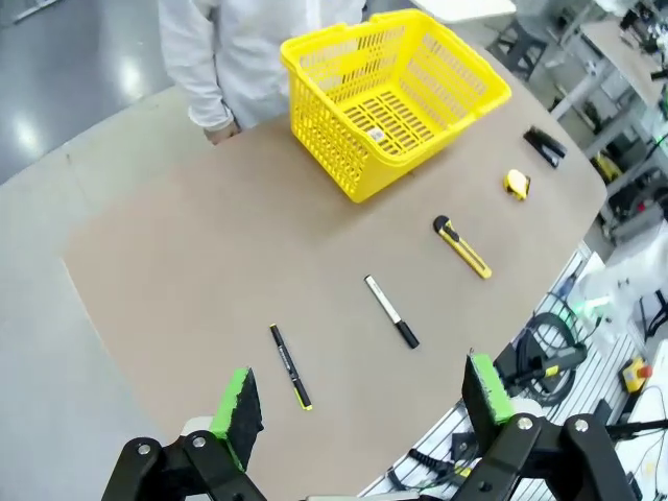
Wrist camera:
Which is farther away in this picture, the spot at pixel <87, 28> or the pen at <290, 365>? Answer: The spot at pixel <87, 28>.
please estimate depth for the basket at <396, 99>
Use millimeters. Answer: 761 mm.
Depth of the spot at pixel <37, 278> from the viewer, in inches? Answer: 47.3 in.
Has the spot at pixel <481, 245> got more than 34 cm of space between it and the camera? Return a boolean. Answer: True
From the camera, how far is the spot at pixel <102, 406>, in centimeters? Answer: 110.5 cm.
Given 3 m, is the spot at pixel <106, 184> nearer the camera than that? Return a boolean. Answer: True
